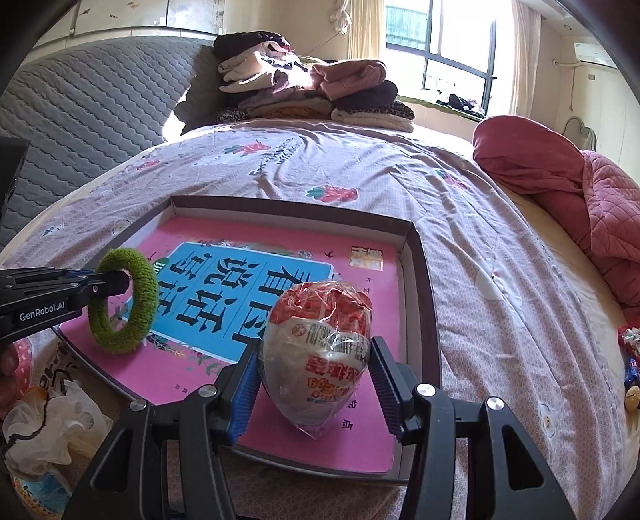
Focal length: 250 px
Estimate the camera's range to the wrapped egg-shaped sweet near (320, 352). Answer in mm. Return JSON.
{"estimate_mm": 92}
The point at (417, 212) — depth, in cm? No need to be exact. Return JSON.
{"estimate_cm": 31}
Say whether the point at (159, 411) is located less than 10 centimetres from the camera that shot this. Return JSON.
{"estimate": true}
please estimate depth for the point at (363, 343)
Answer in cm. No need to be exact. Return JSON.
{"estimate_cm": 10}
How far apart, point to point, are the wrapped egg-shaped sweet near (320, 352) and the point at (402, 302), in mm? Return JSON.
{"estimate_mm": 116}
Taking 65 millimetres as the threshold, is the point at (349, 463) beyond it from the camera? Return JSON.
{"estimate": true}
